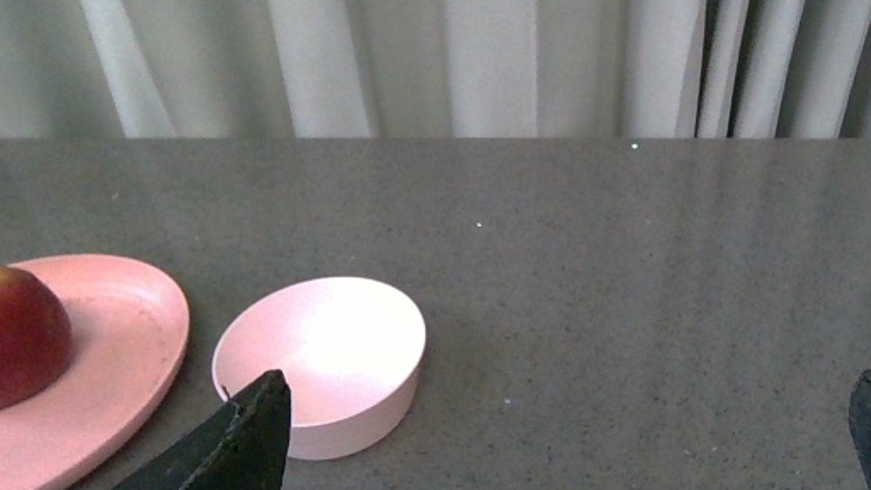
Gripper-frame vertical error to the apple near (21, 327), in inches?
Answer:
down 6.7 inches
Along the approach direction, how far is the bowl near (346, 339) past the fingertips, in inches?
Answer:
10.7 inches
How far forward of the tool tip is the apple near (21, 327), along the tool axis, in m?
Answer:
0.233 metres
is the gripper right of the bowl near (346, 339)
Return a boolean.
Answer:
true
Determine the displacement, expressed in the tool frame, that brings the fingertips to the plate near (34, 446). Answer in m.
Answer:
left 0.277 metres, down 0.219 metres, forward 0.189 metres
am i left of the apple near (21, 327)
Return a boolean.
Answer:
false
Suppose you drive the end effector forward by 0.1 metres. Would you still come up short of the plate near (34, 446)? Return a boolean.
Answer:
true
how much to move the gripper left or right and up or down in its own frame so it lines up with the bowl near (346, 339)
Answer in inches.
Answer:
left 4.7 inches, down 8.2 inches
